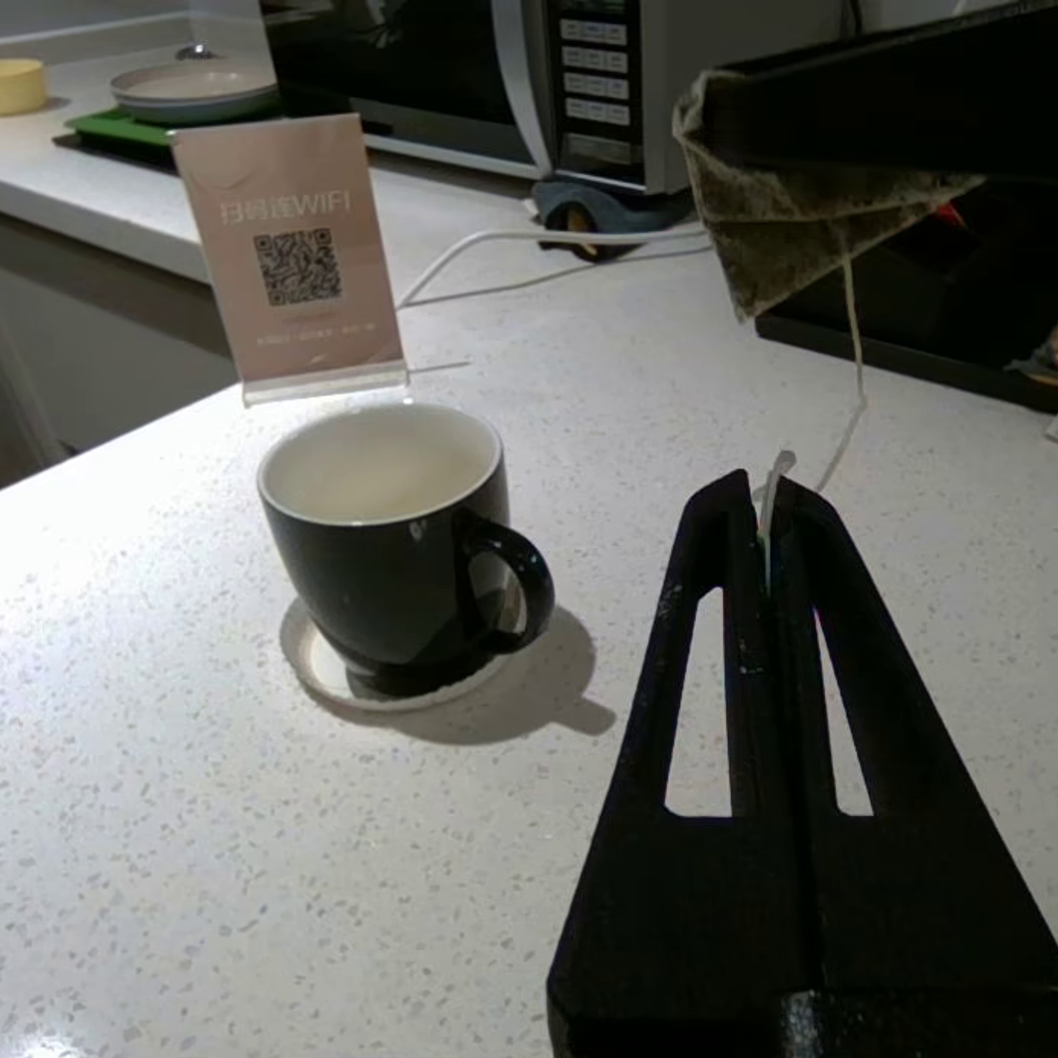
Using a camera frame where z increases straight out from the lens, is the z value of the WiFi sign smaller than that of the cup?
No
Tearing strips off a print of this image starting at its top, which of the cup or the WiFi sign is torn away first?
The WiFi sign
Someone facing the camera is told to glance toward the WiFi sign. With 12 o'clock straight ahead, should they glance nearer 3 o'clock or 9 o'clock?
3 o'clock
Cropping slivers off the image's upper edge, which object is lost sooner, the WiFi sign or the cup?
The WiFi sign
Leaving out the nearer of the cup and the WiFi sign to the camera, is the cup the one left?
No
